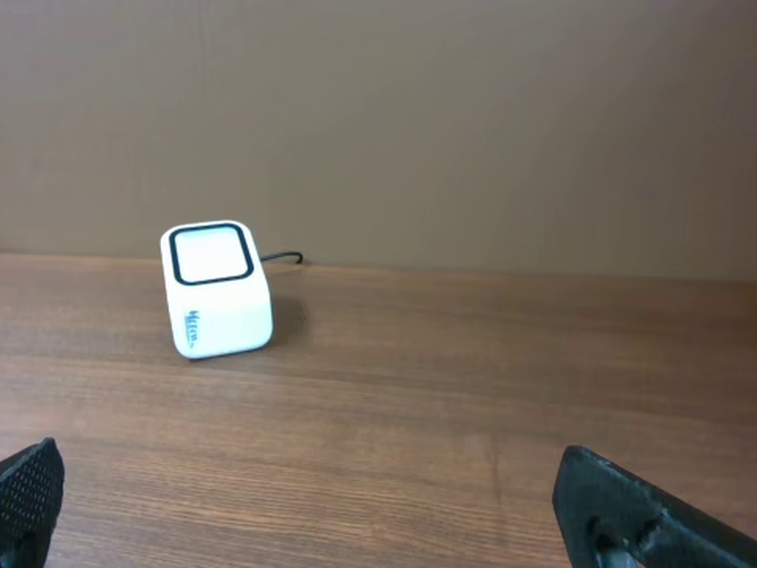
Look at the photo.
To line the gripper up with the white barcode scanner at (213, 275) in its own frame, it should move 3.5in to the left and 4.5in down.
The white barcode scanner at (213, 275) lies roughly 15.0in from the fingertips.
